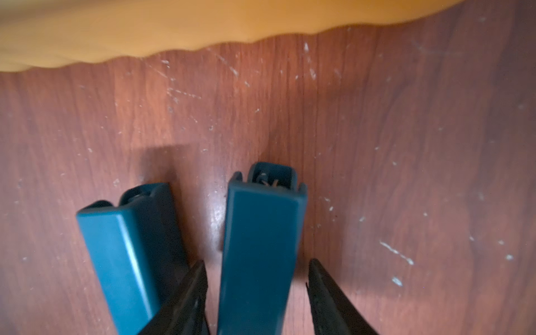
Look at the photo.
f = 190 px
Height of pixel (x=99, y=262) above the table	3.1 centimetres.
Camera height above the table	9.0 centimetres.
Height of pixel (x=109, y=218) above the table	3.1 centimetres.
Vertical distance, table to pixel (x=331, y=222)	0.0 centimetres.
